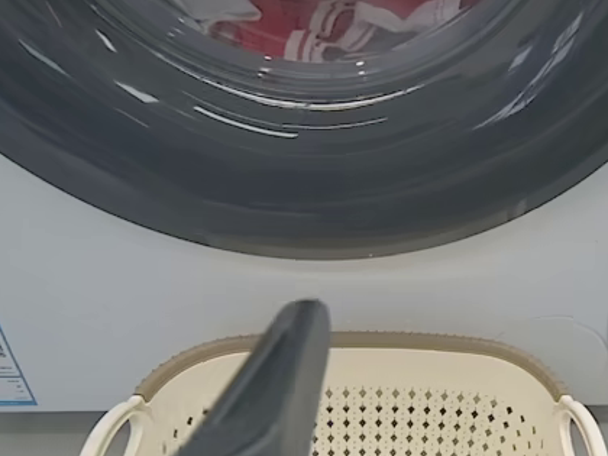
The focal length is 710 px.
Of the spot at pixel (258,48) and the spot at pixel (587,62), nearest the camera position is the spot at pixel (587,62).
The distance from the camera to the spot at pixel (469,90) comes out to 39.4 cm.
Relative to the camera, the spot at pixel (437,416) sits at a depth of 53.3 cm.
